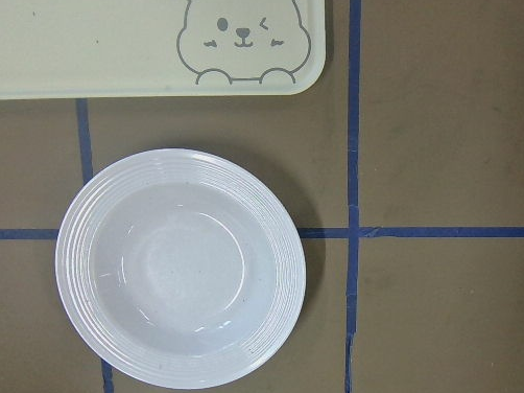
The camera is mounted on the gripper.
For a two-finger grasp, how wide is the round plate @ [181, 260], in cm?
about 22.1 centimeters

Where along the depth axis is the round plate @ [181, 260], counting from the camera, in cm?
about 46.0 centimeters

